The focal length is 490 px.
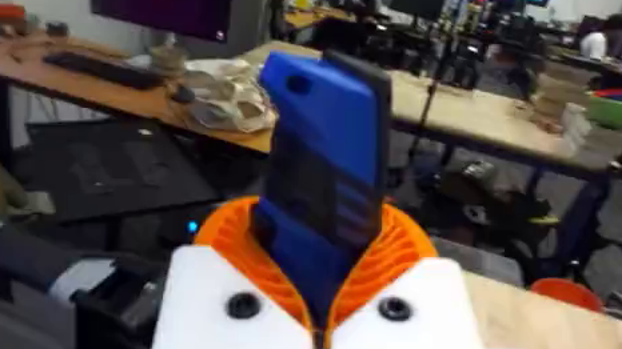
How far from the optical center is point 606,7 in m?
5.17

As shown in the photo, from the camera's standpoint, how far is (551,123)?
212.1 centimetres

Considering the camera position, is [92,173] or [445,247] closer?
[92,173]

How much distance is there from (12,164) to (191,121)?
1.19 meters

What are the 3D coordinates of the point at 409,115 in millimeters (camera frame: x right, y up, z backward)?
(396, 240, -1975)

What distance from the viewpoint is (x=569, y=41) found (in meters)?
4.84

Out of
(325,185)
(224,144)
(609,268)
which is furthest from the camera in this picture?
(609,268)

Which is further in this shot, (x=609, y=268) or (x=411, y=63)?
(x=411, y=63)

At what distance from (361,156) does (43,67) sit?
67.41 inches

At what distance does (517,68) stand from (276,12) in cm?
281.5

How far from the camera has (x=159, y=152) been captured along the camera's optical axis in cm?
98.5

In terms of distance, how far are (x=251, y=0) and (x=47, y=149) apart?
5.990 feet

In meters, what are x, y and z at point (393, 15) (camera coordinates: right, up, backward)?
(0.680, 1.324, -4.042)

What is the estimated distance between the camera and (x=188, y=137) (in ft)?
4.60

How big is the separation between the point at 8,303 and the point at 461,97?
2218mm

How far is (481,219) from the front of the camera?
7.303 ft

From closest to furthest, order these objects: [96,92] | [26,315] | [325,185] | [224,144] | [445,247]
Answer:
1. [325,185]
2. [26,315]
3. [445,247]
4. [224,144]
5. [96,92]

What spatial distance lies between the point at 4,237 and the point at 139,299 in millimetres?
138

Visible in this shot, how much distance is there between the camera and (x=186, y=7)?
166.8 centimetres

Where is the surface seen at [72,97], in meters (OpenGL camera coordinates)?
(-0.705, 0.227, -1.437)

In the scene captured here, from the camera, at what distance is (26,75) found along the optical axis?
1499 mm

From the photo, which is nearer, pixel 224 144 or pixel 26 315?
pixel 26 315

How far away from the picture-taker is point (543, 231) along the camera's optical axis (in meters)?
2.21
